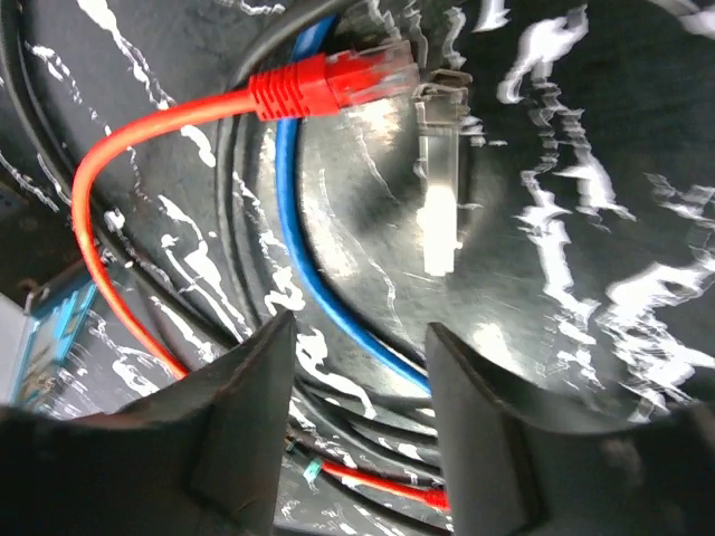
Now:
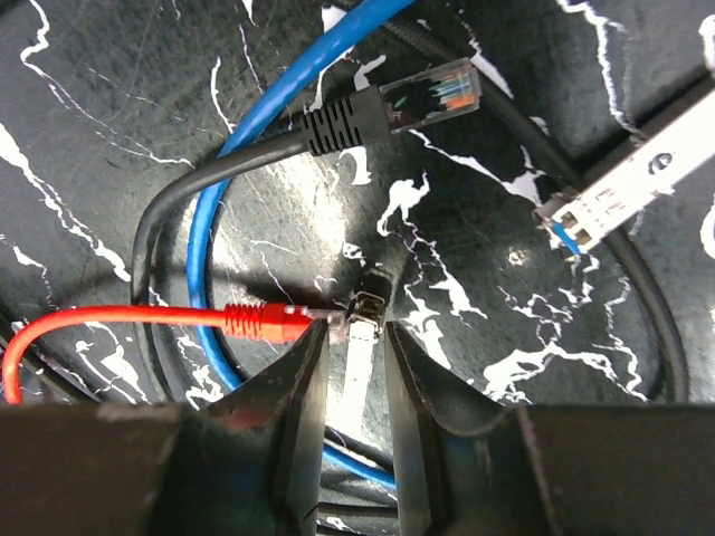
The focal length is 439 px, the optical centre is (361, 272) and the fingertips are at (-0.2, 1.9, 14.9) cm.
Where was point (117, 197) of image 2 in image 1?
[205, 59]
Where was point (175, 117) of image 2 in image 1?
out of view
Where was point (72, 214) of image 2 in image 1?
[159, 85]
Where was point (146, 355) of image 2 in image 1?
[228, 251]
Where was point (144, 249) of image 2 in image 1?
[230, 120]
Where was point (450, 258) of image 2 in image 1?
[600, 134]
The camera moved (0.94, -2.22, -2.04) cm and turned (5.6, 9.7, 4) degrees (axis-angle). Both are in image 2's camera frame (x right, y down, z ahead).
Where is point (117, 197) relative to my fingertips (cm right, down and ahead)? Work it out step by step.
In image 1: (205, 59)
Lens distortion: small
Without the rotation = (205, 59) rotated by (-5.6, -9.7, -4) degrees = (110, 109)
Parallax in y = 109 - 197 = -88 px
Pixels from centre = 109 - 272 = -163 px
Depth = (focal length * move down - pixels from centre * move ahead) / parallax = (439 * (-2.22) - (-163) * (-2.04)) / (-88) = (-974.58 - 332.52) / (-88) = -1307.1 / (-88) = 14.9 cm
Right of the camera = (x - centre x) * depth / focal length = (117 - 361) * 14.9 / 439 = -8.3 cm
Down from the camera = (y - centre y) * depth / focal length = (197 - 272) * 14.9 / 439 = -2.5 cm
Offset = (right, down, depth) - fingertips = (-8.3, -2.5, 14.9) - (-0.2, 1.9, 14.9) = (-8.1, -4.4, 0.0) cm
Would closing now pinch that exact spot? no
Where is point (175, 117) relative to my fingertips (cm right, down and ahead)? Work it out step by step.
In image 1: out of view, so can't triangulate
Estimated depth ~ 13.0 cm
Right of the camera = (x - centre x) * depth / focal length = (175 - 361) * 13.0 / 439 = -5.5 cm
Down from the camera = (y - centre y) * depth / focal length = (117 - 272) * 13.0 / 439 = -4.6 cm
Offset = (right, down, depth) - fingertips = (-5.5, -4.6, 13.0) - (-0.2, 1.9, 14.9) = (-5.3, -6.5, -1.9) cm
Would closing now pinch that exact spot? no
